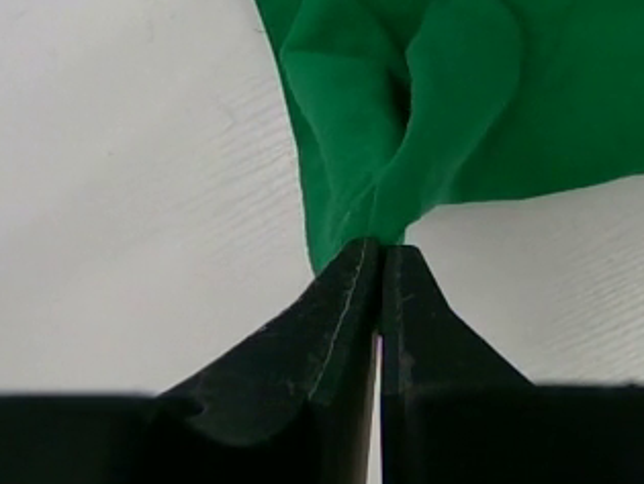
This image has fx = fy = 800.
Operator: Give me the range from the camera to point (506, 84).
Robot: 30.0 cm
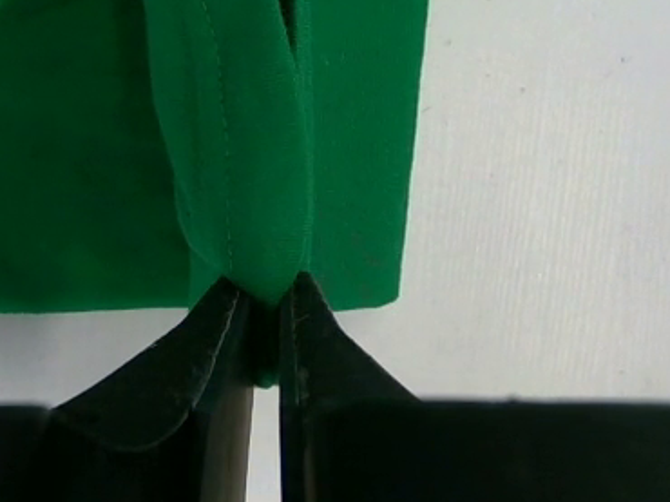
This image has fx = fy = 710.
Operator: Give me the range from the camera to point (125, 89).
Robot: 20.8 cm
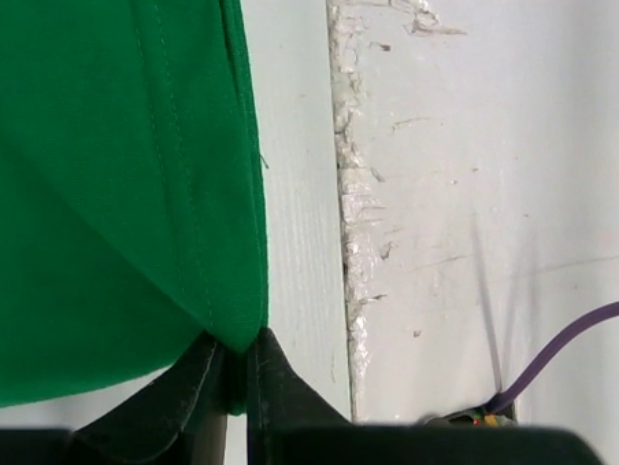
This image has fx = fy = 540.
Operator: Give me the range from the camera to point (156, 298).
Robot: 18.1 cm
